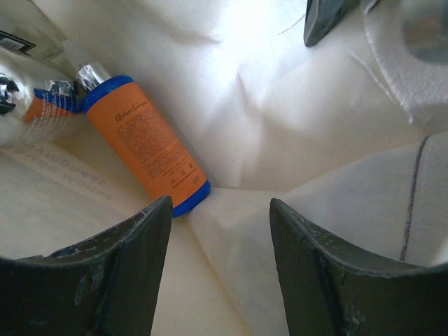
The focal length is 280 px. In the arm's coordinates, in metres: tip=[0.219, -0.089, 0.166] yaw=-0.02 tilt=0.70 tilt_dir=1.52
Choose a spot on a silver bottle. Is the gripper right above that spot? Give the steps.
Silver bottle: pixel (31, 116)
Spot straight below the gripper: (224, 168)
Gap right in the image ≈ -0.141 m
Gap up in the image ≈ 0.050 m
Image right, in the arm's axes = (cos(yaw), sin(yaw)) = (cos(-0.02), sin(-0.02)) = (1.000, -0.020)
Image up, in the arm's axes = (-sin(yaw), cos(yaw)) = (0.020, 1.000)
Move = gap right × image right + gap up × image up = -0.141 × (1.000, -0.020) + 0.050 × (0.020, 1.000) = (-0.140, 0.053) m
Goal = tip + move = (0.219, -0.089) + (-0.140, 0.053) = (0.079, -0.036) m
Distance to move = √((-0.140)² + 0.053²) = 0.150 m
Lined up (within 0.02 m)? 0.150 ≥ 0.02, so no
